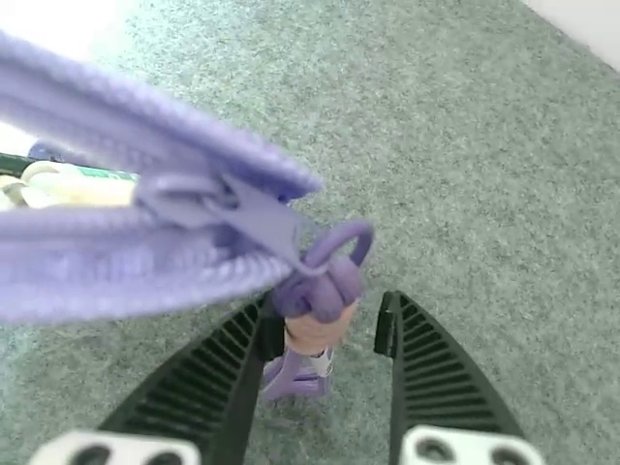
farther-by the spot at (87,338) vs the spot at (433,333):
4 inches
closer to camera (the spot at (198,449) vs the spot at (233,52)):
the spot at (198,449)
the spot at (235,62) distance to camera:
12 inches
